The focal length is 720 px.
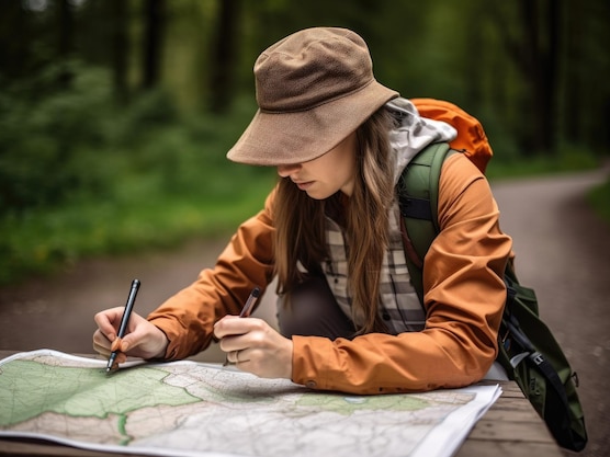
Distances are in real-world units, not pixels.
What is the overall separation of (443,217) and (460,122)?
0.42 metres

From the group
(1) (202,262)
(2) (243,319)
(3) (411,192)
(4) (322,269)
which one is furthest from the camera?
(1) (202,262)

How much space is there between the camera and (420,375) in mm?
1844

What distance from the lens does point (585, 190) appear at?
13653 millimetres

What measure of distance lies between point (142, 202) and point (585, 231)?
223 inches

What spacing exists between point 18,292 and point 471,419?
4.92 metres

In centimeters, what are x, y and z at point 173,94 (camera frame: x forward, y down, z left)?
(1443, -270, 265)

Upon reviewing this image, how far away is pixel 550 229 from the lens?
29.5 ft

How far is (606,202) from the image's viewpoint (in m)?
11.1

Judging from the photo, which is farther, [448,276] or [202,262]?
[202,262]

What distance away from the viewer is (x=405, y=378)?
1.83m

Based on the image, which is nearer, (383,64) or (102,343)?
(102,343)

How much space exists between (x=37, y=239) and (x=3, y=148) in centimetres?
134

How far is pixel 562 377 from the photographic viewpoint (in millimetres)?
2293

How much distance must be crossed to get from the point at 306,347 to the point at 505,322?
2.34 feet

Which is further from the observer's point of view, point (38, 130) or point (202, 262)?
point (38, 130)

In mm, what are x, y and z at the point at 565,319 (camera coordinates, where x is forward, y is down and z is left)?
(5155, 652, -1866)

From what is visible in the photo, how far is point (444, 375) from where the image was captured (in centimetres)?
186

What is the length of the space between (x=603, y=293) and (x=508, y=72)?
24.8 m

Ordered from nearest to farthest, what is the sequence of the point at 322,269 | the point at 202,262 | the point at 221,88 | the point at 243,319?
the point at 243,319
the point at 322,269
the point at 202,262
the point at 221,88

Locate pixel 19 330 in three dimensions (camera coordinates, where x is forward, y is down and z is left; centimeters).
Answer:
(486, 70, 195)

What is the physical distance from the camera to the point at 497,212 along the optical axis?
2021 millimetres

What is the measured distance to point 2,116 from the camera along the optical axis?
25.4 feet
